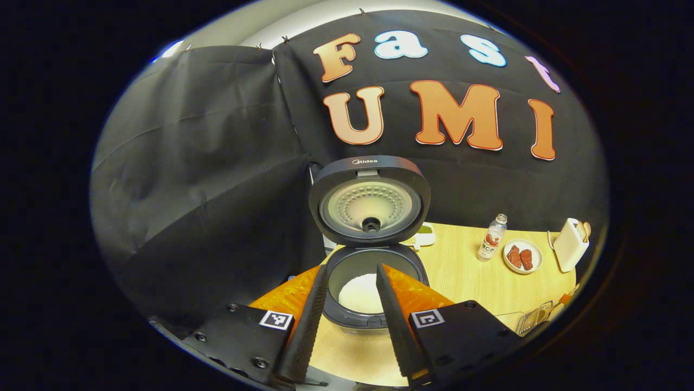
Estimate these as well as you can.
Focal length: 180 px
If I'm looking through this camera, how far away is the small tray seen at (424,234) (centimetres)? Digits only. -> 65.7
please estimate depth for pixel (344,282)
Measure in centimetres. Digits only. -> 42.6
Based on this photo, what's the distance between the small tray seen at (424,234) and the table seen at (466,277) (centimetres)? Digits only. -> 28.4
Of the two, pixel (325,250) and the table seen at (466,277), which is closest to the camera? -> table seen at (466,277)
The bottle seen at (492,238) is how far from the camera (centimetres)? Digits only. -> 39.1
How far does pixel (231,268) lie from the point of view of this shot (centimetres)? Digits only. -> 62.1
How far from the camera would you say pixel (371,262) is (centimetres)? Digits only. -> 42.8
